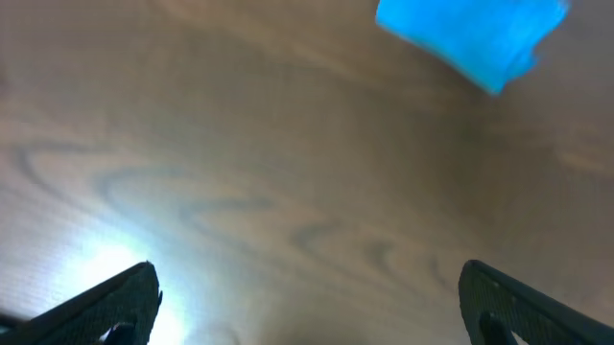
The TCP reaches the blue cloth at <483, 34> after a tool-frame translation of 21 cm right, 7 cm up and 34 cm forward.
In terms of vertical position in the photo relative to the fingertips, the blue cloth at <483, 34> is further up.
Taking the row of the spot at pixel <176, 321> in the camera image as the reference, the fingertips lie above it.
